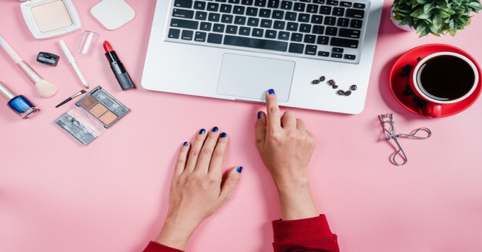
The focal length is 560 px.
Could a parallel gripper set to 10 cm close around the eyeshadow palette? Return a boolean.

True

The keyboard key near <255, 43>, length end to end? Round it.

9 cm

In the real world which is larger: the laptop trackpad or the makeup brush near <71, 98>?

The laptop trackpad

